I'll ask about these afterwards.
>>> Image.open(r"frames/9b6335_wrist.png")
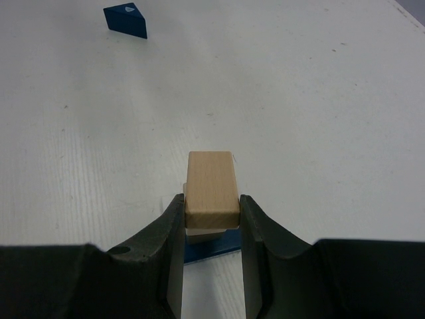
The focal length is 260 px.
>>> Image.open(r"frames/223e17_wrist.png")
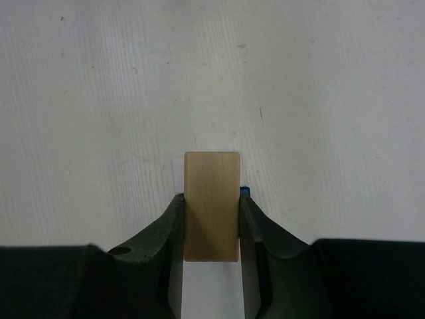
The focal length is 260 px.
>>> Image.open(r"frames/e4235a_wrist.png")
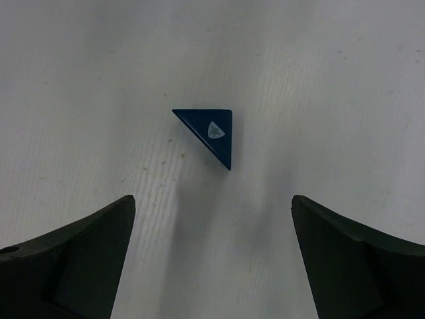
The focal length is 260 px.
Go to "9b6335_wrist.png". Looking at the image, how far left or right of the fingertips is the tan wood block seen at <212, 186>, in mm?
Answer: Left: 2 millimetres.
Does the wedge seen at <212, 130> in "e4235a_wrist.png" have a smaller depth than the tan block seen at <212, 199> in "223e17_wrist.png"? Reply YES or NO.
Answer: NO.
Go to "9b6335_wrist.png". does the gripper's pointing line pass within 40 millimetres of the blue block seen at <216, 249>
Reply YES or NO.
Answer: NO.
